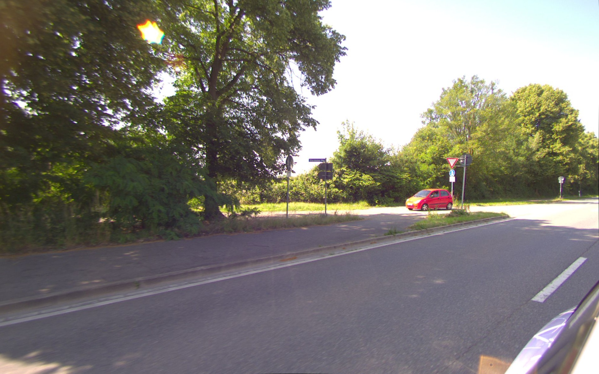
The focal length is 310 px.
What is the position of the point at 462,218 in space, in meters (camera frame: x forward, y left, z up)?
(12.75, -6.86, -1.39)

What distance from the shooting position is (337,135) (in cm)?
2668

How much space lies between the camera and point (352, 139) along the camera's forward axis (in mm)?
26506

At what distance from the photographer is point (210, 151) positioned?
1110 centimetres

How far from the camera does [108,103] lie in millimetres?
7277

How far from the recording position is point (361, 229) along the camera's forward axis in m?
10.3

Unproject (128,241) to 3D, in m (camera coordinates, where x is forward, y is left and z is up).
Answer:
(7.13, 3.85, -1.28)

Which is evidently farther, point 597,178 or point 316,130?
point 597,178

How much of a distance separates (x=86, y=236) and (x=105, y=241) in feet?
1.70

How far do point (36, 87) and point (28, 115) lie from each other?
5.76 ft

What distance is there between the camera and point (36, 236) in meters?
6.72

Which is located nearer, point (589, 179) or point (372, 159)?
point (372, 159)

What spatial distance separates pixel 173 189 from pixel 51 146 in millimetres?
2903

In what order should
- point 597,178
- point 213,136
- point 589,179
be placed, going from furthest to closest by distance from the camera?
point 597,178 > point 589,179 > point 213,136

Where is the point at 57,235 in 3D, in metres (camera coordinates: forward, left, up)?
(6.99, 5.37, -1.14)

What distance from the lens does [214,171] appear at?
11371 millimetres

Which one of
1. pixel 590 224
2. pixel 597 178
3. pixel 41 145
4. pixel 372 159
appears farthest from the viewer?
pixel 597 178

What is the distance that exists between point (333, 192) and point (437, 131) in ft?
51.4

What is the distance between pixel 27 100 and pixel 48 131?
6.97 feet

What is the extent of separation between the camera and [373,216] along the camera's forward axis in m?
17.8

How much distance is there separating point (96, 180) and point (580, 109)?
59.5 meters

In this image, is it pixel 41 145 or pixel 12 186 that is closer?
pixel 41 145

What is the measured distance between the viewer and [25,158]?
6715 millimetres
